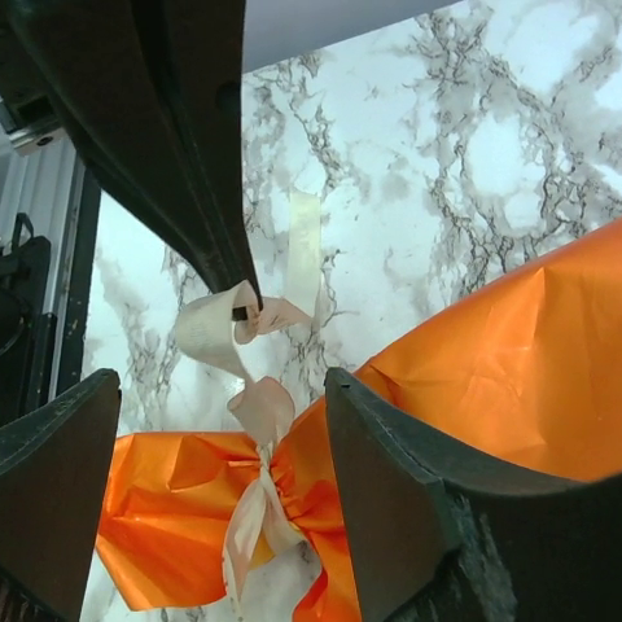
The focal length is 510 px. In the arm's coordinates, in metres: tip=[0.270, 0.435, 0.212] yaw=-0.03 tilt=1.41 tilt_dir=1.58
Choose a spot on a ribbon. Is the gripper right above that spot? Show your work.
Ribbon: at (258, 512)
Where the gripper would land: (294, 468)
Error right in the image ≈ -0.022 m
Error up in the image ≈ -0.017 m
Image right, in the arm's axes = (cos(yaw), sin(yaw)) = (cos(-0.03), sin(-0.03)) = (1.000, -0.030)
Image up, in the arm's axes = (-sin(yaw), cos(yaw)) = (0.030, 1.000)
Move = error right * image right + error up * image up = -0.022 * (1.000, -0.030) + (-0.017) * (0.030, 1.000) = (-0.023, -0.016) m
New position = tip + move = (0.270, 0.435) + (-0.023, -0.016) = (0.247, 0.419) m
Distance to move = sqrt((-0.023)^2 + (-0.016)^2) = 0.028 m
Lined up (within 0.02 m)? 0.028 >= 0.02, so no
